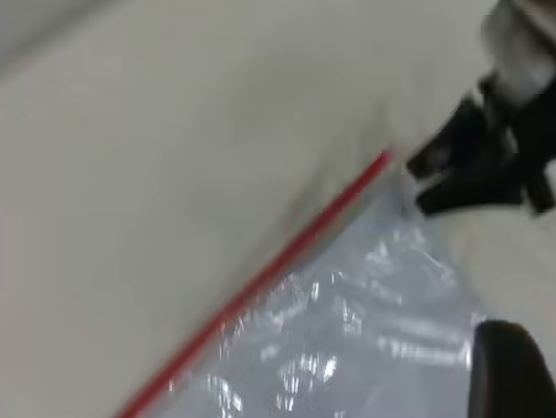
> Q: distance between the bag located at (335, 391) and the spot at (457, 15)? (in mm)
411 millimetres.
> Along the viewing direction, how far away is the spot at (310, 374)? (in mm)
519 millimetres.
> What's the camera's distance to the spot at (216, 20)? (in mm)
609 millimetres.
> Pick the farther one: the spot at (457, 15) or the bag located at (335, 391).
The spot at (457, 15).
